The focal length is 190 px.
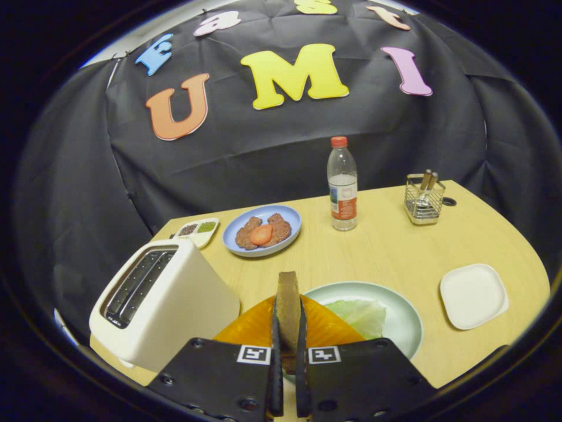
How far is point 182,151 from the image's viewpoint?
26.59 inches

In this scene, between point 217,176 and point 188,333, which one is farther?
point 217,176

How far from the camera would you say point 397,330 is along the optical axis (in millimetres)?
168

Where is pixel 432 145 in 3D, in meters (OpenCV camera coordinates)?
(0.660, -0.338, 0.574)

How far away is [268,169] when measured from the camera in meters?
0.714

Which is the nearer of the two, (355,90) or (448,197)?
(448,197)

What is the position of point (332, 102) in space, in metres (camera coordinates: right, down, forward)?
(0.183, -0.459, 0.567)

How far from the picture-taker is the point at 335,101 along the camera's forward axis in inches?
22.17

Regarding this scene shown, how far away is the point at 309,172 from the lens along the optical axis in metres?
0.706

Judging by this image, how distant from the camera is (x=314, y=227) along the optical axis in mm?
478

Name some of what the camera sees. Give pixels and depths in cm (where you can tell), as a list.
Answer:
- white toaster (164, 304): 13.0 cm
- light green leaf (359, 316): 20.7 cm
- wire cutlery basket (425, 202)
- white square tray (473, 295)
- water bottle (342, 187)
- blue plate (290, 217): 51.6 cm

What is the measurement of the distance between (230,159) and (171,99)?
1.475 ft

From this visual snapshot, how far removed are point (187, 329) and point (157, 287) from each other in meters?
0.060

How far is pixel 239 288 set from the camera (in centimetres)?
33.1

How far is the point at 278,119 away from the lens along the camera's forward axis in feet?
2.047

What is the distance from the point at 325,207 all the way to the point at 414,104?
2.099 feet

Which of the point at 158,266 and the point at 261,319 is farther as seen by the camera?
the point at 158,266

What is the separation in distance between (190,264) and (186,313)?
0.067m
